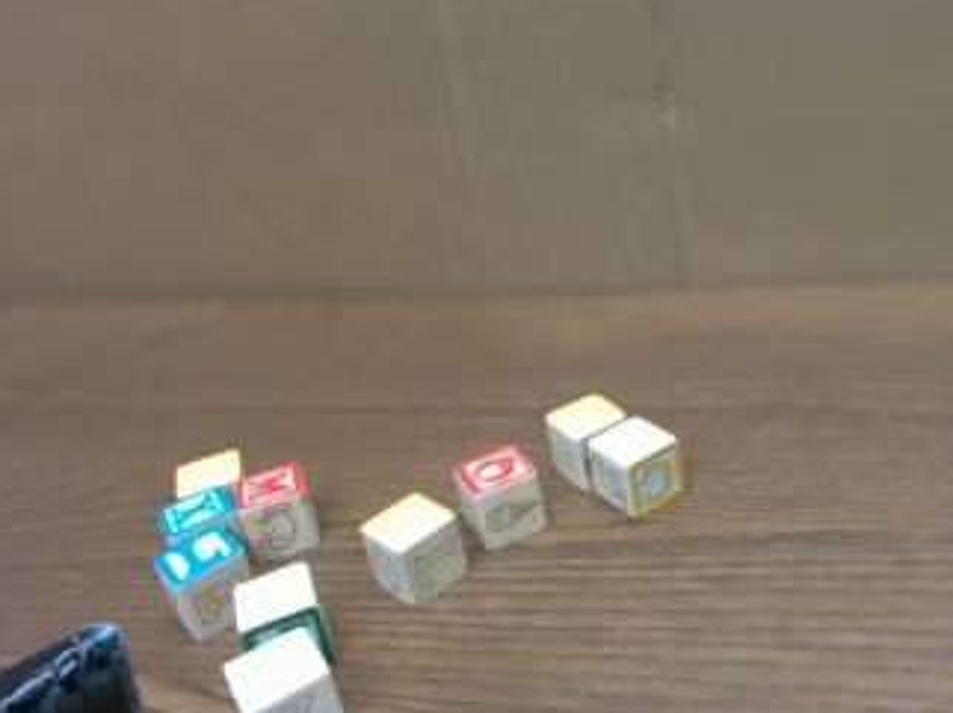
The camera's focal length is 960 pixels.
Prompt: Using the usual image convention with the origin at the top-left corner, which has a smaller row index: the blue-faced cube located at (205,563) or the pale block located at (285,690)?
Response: The blue-faced cube

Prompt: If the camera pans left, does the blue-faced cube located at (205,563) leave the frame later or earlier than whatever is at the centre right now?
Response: Later

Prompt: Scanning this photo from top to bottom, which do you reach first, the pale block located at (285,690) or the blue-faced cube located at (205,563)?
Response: The blue-faced cube

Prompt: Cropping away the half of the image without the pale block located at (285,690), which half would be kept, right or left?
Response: Left

